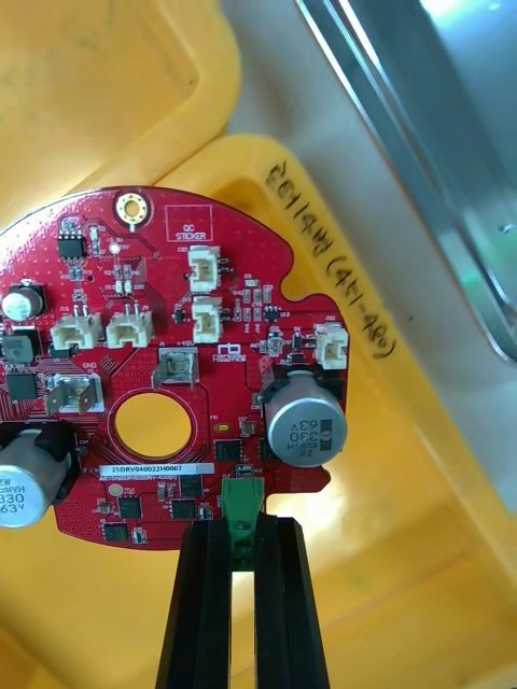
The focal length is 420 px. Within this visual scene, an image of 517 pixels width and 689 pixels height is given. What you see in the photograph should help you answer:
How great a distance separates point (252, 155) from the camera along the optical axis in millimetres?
149

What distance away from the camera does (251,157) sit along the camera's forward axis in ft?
0.490

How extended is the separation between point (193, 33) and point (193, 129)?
29mm

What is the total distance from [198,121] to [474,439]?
0.773 feet

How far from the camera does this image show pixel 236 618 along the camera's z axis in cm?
28.9

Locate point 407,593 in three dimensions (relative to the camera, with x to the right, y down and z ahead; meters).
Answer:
(0.108, 0.176, 0.283)

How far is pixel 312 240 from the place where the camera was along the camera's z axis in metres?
0.158

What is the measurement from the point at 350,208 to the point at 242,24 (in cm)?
10.0

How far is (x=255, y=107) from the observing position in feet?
0.675

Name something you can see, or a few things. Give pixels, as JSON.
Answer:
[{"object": "circuit board", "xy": [139, 354]}]

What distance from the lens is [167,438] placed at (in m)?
0.249

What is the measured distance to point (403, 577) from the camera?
28.0 centimetres

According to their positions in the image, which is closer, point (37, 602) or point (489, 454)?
point (489, 454)

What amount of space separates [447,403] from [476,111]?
157 millimetres

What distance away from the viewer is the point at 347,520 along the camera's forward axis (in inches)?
10.57

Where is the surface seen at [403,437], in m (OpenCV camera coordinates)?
(0.093, 0.062, 0.254)

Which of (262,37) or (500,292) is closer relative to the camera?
(262,37)

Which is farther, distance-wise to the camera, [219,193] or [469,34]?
[469,34]
